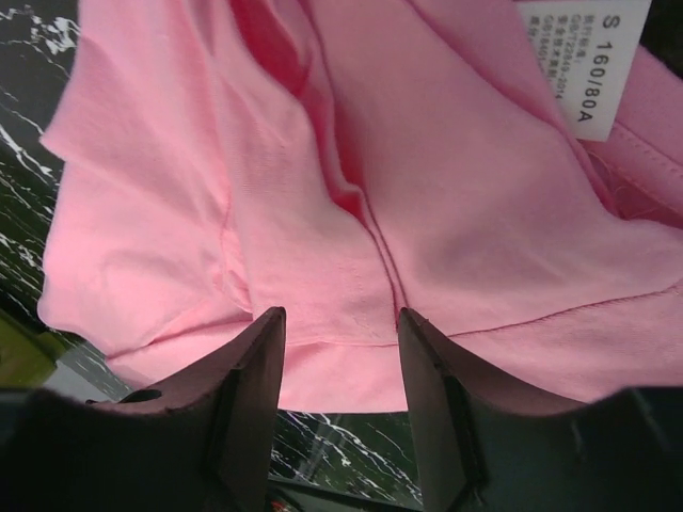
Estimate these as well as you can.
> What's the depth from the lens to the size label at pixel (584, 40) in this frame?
~3.6 inches.
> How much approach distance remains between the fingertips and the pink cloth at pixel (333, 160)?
~1.2 inches.
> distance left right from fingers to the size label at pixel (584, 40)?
2.1 inches to the right.
